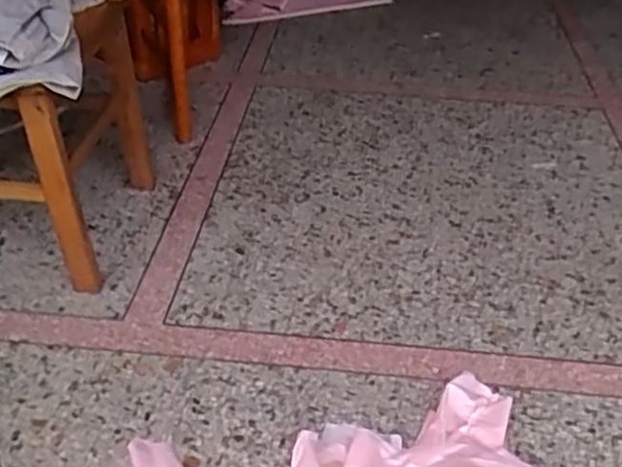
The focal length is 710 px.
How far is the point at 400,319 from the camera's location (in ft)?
3.898

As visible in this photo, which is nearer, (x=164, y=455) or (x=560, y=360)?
(x=164, y=455)

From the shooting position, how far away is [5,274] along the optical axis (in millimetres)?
1262

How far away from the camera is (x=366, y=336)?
3.815 ft

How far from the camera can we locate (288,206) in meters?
1.418

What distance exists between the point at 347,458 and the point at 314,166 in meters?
0.706

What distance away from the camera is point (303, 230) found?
1.367 m

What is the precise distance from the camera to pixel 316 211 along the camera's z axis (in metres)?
1.409

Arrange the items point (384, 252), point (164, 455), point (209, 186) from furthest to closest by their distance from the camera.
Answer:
1. point (209, 186)
2. point (384, 252)
3. point (164, 455)

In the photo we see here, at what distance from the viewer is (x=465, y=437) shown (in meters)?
0.997

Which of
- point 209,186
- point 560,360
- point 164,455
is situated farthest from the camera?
point 209,186

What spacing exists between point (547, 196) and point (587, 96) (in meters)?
0.447

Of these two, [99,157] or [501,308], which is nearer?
[501,308]

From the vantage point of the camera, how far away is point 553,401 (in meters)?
1.070

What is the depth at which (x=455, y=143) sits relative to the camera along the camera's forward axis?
158.7cm

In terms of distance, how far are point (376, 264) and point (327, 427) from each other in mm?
362

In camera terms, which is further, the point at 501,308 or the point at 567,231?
the point at 567,231

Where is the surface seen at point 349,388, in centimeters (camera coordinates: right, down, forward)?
(5.9, 23.2, 109.2)

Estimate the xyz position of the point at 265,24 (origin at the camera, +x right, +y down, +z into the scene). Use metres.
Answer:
(-0.138, -0.631, 2.115)

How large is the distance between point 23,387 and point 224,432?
0.307m

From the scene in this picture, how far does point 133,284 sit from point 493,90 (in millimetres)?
1045

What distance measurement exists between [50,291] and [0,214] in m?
0.255

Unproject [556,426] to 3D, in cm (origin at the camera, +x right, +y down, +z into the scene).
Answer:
(35.0, 27.5, 103.7)
